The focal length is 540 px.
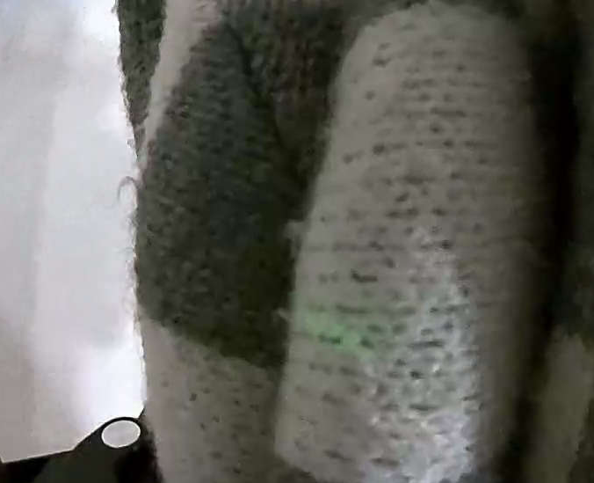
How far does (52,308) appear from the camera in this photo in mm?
357

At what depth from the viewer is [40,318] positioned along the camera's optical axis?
35.2 cm

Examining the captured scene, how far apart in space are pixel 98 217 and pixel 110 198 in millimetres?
16

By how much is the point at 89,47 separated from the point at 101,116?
0.172 feet

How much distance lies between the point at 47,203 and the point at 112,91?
0.311 feet

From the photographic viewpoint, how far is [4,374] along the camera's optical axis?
1.108 ft

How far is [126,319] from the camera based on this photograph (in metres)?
0.388

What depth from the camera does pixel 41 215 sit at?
35.3 centimetres

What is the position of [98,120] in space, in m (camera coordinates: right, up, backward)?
(-0.148, 0.085, -0.372)

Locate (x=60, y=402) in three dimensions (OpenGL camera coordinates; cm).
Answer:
(-17.8, -11.8, -35.9)

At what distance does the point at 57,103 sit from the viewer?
1.167ft

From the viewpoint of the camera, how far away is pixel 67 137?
36.1cm

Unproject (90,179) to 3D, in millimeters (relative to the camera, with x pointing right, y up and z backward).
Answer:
(-151, 42, -371)

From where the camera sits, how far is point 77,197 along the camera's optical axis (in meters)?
0.365

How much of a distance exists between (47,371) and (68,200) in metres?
0.123

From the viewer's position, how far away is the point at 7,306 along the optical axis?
34.0cm
